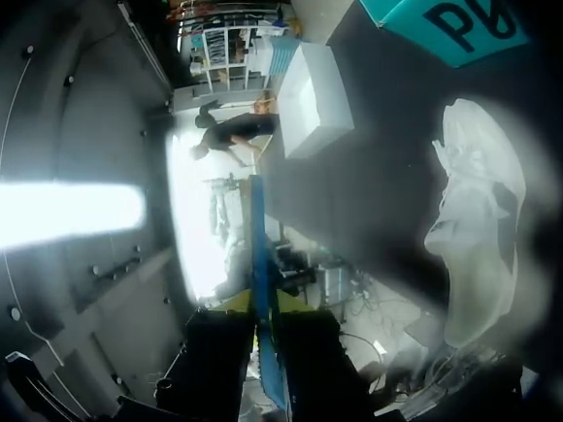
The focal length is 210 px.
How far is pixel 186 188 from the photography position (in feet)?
14.39

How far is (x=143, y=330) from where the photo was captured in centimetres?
266.5

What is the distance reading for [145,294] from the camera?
307.4cm

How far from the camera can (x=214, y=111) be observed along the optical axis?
4496mm

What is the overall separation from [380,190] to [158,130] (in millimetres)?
5351

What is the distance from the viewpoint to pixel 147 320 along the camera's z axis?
2.88 metres

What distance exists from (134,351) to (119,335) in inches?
20.12

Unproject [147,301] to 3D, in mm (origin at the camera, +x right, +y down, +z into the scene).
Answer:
(-2587, 1759, 3073)

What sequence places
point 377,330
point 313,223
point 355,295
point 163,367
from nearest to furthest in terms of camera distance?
point 313,223 < point 377,330 < point 355,295 < point 163,367

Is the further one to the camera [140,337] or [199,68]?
[199,68]

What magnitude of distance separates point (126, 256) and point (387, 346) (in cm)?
422.4

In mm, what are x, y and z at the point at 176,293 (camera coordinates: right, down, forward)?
(-2604, 2065, 4334)

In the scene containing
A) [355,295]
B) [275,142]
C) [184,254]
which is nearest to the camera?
[275,142]

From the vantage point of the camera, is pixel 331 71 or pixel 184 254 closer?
pixel 331 71

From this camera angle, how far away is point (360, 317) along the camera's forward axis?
1863mm

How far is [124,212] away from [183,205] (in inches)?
63.42

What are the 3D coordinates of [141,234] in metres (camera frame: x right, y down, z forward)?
(-2.935, 0.479, 3.562)

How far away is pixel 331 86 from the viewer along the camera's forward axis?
45.9cm

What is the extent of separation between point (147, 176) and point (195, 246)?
6.609ft

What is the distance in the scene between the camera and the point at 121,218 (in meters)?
2.76

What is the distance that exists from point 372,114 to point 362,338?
222.6 centimetres

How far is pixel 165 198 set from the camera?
4.27 meters
